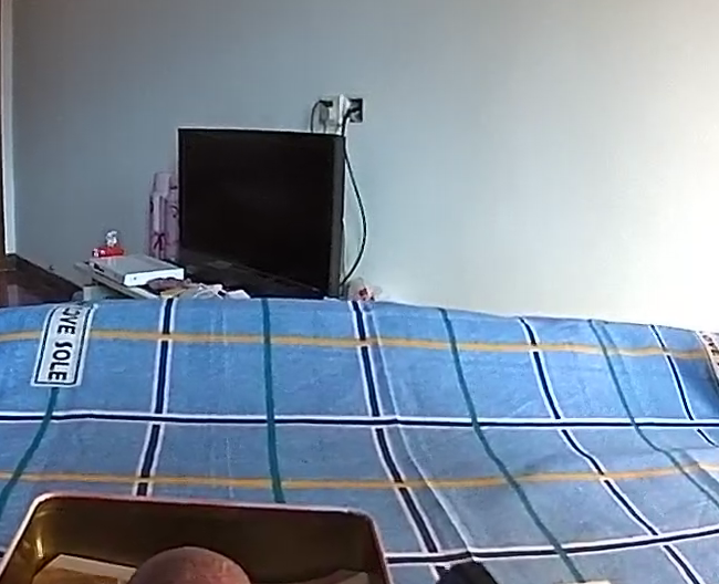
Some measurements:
Operator: How far is pixel [354, 8] from pixel [80, 129]?
A: 0.96 metres
B: 4.02 metres
C: 1.96 metres
D: 0.47 metres
Robot: C
Operator: How far does the camera sit from pixel [497, 45]?
A: 1.56 metres
B: 2.98 metres
C: 10.87 metres
D: 5.70 metres
Robot: A
Operator: Does pixel [168, 279] lie beyond 1 metre of the camera?
A: Yes
B: No
Robot: A
Operator: Is the distance from the camera to pixel [48, 43] greater than the distance to pixel [399, 177]?
A: No
B: Yes
Robot: B
Operator: camera to pixel [613, 539] longer than camera to pixel [80, 129]?
A: No
B: Yes
Robot: A
